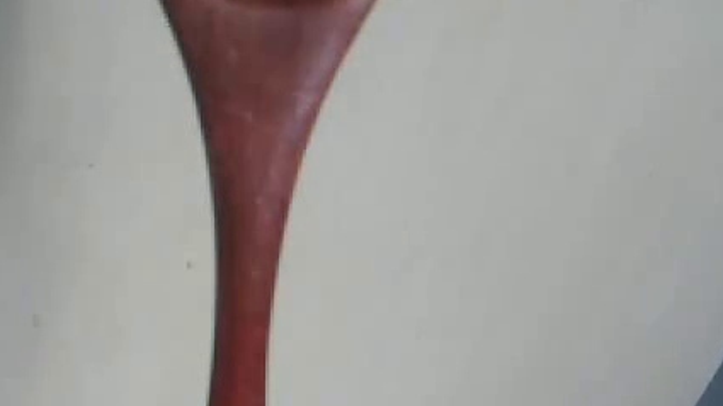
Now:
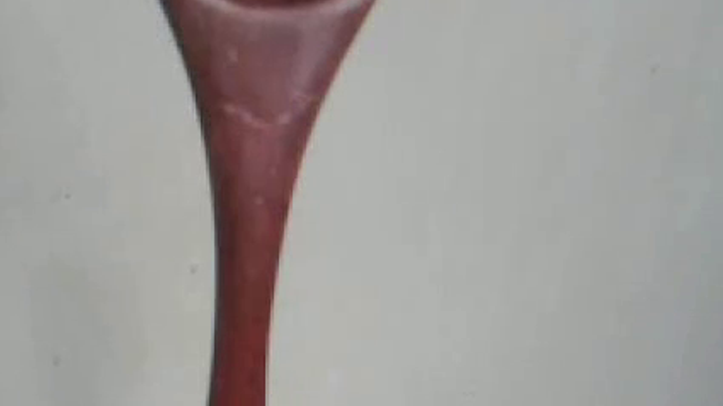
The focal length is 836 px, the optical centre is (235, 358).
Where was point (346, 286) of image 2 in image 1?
[327, 312]
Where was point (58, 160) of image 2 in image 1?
[90, 128]
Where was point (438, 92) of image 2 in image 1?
[454, 147]
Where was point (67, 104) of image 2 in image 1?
[112, 75]
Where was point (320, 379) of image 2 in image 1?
[282, 396]
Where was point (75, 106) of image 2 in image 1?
[120, 79]
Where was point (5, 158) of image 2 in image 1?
[40, 114]
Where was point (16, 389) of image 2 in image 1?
out of view
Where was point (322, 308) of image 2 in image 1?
[300, 328]
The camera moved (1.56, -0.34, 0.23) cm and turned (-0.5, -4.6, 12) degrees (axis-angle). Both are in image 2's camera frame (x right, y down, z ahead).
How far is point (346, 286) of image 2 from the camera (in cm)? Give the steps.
In image 1: (327, 312)
Lens distortion: small
With the camera's turn undone = (327, 312) rotated by (0.5, 4.6, -12) degrees = (383, 279)
Parallax in x = 383 - 346 = 37 px
Pixels from centre = 383 - 235 = 148 px
Depth = (focal length * move right - pixels from centre * move ahead) / parallax = (836 * 1.56 - 148 * 0.23) / 37 = (1304.16 - 34.04) / 37 = 1270.12 / 37 = 34.3 cm
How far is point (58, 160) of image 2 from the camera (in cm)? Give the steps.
In image 1: (90, 128)
Lens distortion: small
With the camera's turn undone = (90, 128) rotated by (0.5, 4.6, -12) degrees = (113, 151)
Parallax in x = 113 - 58 = 55 px
Pixels from centre = 113 - 235 = -122 px
Depth = (focal length * move right - pixels from centre * move ahead) / parallax = (836 * 1.56 - (-122) * 0.23) / 55 = (1304.16 - (-28.06)) / 55 = 1332.22 / 55 = 24.2 cm
